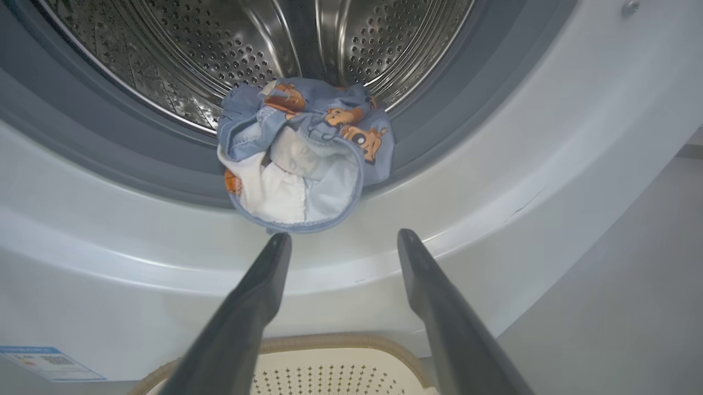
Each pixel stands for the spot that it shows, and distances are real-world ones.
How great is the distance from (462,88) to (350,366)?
292 millimetres

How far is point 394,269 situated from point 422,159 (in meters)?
0.096

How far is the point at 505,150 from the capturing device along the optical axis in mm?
162

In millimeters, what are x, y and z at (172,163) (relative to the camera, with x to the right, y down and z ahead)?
(-117, -19, 176)

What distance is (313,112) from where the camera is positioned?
6.54 inches

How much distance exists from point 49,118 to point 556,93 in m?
0.272

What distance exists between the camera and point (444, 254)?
0.201m

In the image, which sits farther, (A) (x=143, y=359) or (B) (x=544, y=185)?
(A) (x=143, y=359)

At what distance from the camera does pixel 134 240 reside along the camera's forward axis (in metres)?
0.185

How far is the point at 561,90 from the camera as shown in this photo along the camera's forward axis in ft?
0.457

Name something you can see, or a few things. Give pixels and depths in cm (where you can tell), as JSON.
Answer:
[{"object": "perforated steel drum", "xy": [356, 44]}, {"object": "blue label sticker", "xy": [49, 362]}, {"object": "grey gasket", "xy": [110, 148], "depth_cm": 15.3}]

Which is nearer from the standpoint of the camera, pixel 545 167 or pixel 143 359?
pixel 545 167

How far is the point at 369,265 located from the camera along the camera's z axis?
21.5 cm

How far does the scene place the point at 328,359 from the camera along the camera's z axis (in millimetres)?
278

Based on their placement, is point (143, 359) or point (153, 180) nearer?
point (153, 180)

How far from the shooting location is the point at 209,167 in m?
0.190

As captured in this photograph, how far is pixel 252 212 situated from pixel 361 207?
70mm

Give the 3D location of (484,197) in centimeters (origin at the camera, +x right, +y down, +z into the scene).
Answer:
(9.2, 0.4, 18.2)
